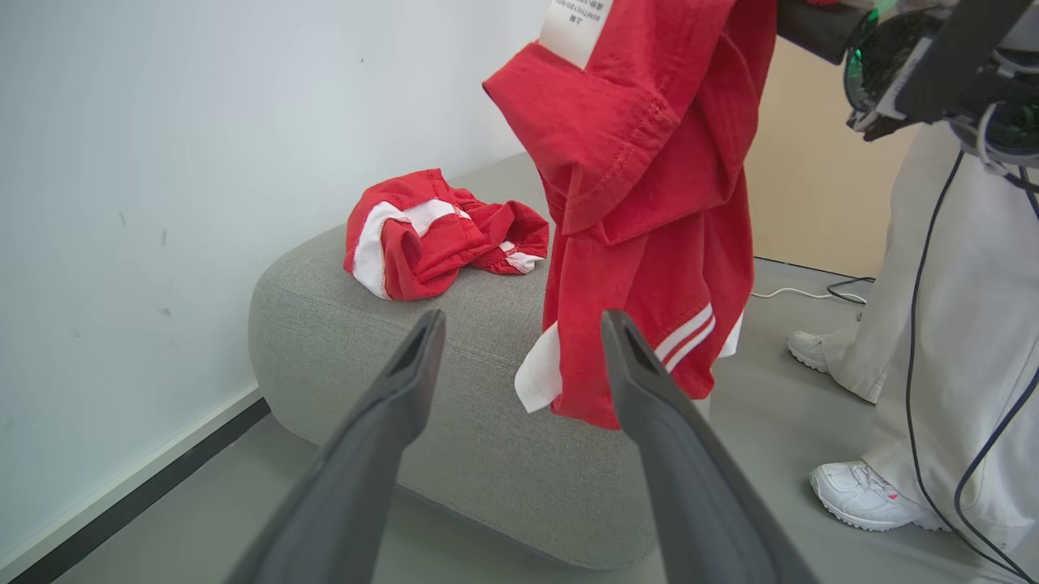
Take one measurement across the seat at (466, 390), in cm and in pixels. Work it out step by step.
Real span ≈ 28.7 cm
Endpoints: (418, 495), (520, 275)
Apparent span = √((520 - 418)² + (495 - 275)²) = 242 px
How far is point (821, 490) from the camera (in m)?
0.602
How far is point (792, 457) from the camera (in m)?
0.694
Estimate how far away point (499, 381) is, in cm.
37.7
